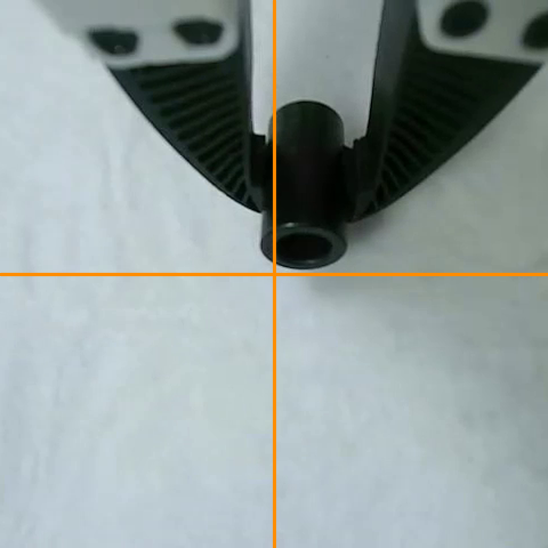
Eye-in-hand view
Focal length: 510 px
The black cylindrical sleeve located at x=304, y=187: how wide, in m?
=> approx. 0.018 m
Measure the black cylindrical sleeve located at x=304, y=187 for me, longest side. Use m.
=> approx. 0.040 m
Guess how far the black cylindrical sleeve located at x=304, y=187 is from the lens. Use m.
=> approx. 0.112 m
